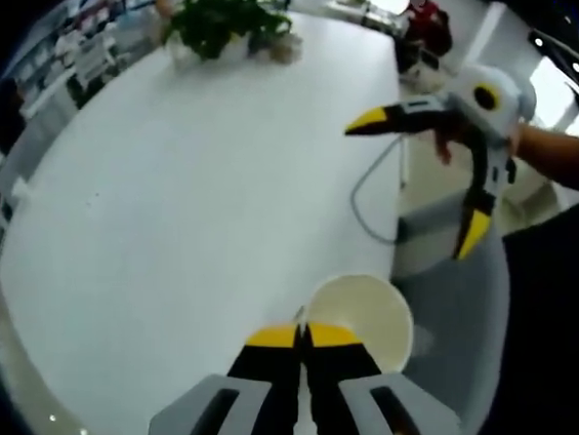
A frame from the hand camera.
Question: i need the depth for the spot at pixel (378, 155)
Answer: about 43.2 cm

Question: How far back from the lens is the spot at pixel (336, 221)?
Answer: about 35.1 cm

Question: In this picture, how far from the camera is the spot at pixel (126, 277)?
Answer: about 27.9 cm

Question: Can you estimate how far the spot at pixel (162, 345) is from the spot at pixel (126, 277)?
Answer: about 12.8 cm

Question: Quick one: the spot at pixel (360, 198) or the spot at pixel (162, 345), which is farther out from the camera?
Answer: the spot at pixel (360, 198)

